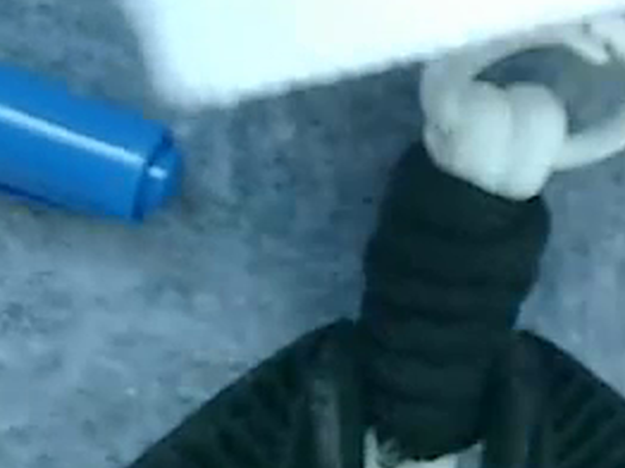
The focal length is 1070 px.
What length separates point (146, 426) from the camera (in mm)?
138

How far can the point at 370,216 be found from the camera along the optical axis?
0.401 feet

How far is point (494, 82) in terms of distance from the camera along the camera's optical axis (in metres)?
0.111

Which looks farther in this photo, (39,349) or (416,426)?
(39,349)

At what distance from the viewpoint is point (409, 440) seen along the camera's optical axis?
117mm

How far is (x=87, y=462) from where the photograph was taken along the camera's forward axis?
14.2 cm

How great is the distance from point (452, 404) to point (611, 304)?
22 millimetres

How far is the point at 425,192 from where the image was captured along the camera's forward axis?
10.6 centimetres

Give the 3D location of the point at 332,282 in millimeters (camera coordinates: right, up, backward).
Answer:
(2, -6, -126)

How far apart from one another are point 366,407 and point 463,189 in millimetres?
28

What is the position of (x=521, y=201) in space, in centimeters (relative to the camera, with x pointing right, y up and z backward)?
(2.1, 0.3, -10.6)

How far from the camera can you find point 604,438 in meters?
0.103

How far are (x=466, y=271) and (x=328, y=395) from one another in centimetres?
2.0

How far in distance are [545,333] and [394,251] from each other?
0.083 ft

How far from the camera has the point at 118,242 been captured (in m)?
0.128

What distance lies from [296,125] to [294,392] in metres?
0.029

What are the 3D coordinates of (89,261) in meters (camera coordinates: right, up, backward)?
(-0.025, -0.003, -0.130)

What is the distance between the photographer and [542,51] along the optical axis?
0.109 m

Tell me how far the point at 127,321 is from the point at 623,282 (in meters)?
0.058
